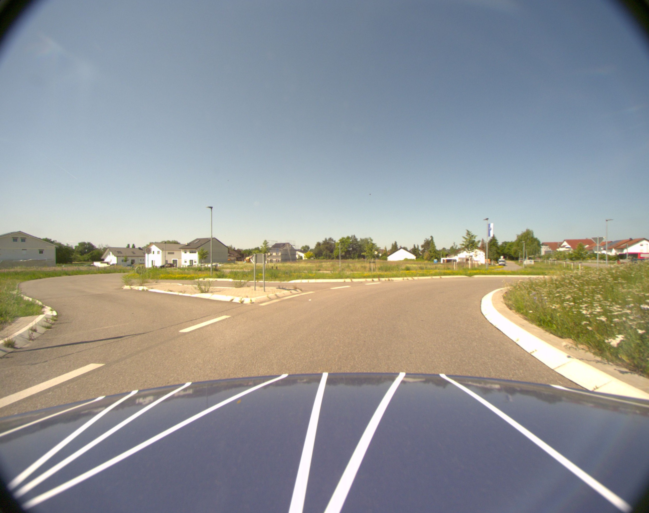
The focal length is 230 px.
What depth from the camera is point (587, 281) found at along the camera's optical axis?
286 inches

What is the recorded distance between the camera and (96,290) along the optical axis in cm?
1437

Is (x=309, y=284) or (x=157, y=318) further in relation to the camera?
(x=309, y=284)

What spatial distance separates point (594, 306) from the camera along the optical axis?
467cm

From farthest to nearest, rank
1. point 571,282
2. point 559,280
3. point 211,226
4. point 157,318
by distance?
point 211,226, point 559,280, point 571,282, point 157,318

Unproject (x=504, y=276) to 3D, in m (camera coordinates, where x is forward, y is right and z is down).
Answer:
(20.44, 16.06, 1.54)

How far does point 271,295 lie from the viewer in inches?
385

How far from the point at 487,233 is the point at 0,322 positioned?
33.9 metres

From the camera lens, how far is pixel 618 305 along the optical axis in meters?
4.58

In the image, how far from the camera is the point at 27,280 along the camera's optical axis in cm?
2214

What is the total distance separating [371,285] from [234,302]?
8768 mm

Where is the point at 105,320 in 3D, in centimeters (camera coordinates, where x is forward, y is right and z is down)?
(667, -646, 179)

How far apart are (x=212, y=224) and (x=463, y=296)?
68.1 ft

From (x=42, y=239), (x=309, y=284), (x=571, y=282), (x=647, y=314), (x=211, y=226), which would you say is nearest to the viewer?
(x=647, y=314)

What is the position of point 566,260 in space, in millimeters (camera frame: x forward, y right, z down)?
(53594, 56568, 316)

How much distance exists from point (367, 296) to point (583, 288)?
6.78m

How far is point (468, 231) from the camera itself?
24421mm

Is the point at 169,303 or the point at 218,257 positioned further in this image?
the point at 218,257

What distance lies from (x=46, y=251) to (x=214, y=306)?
8537 centimetres

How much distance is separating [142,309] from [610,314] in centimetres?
1262

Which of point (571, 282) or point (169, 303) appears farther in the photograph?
point (169, 303)

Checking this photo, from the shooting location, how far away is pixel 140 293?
12357 mm

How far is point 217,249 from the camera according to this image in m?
69.8
